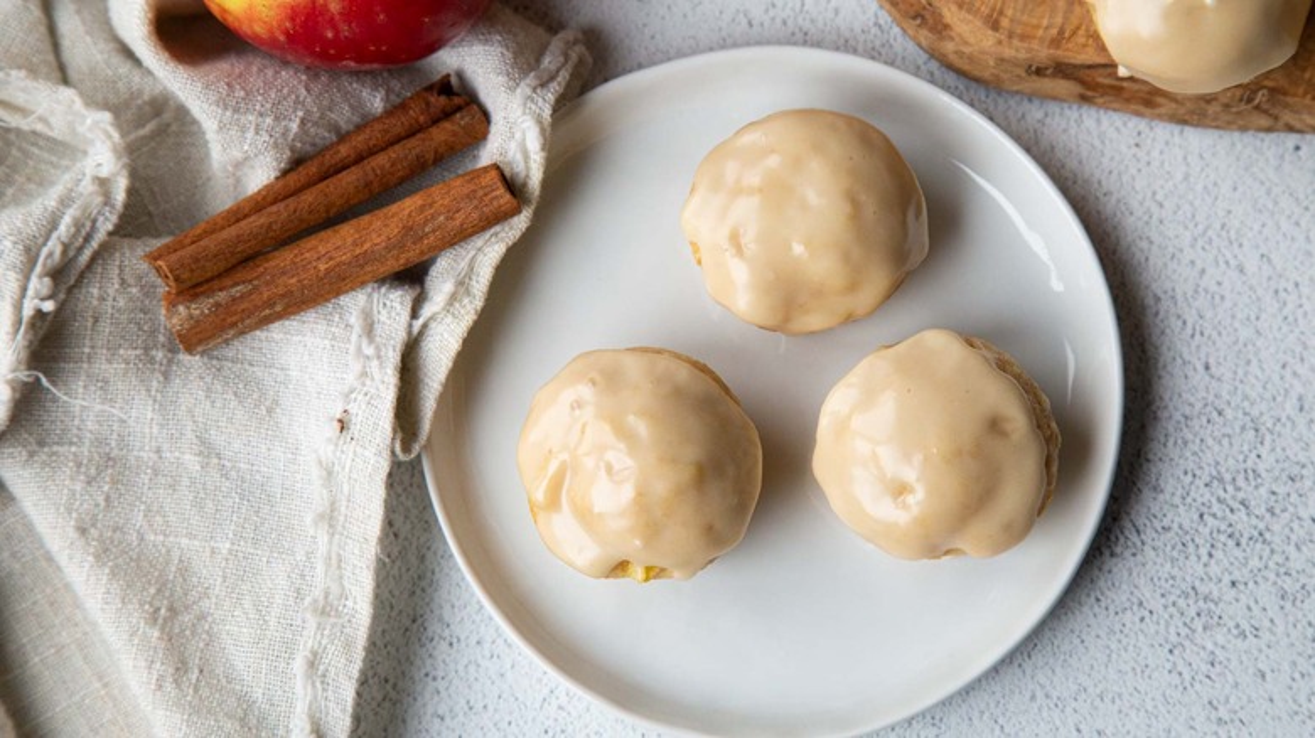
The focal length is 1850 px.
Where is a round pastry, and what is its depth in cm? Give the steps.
Location: (805, 221)
Endpoints: (685, 235), (926, 206)
Size in pixels = √((926 - 685)² + (235 - 206)²) = 243 px
Physical size ≈ 5.7 cm
Depth = focal length × physical size / size in pixels = 1850 × 5.7 / 243 = 43.4 cm
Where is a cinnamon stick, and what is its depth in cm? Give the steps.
Location: (339, 260)
Endpoints: (171, 327), (508, 189)
Size in pixels = √((508 - 171)² + (327 - 189)²) = 364 px
Physical size ≈ 8.8 cm
Depth = focal length × physical size / size in pixels = 1850 × 8.8 / 364 = 44.7 cm
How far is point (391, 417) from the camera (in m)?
0.45
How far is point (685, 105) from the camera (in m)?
0.47
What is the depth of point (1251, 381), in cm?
45.0
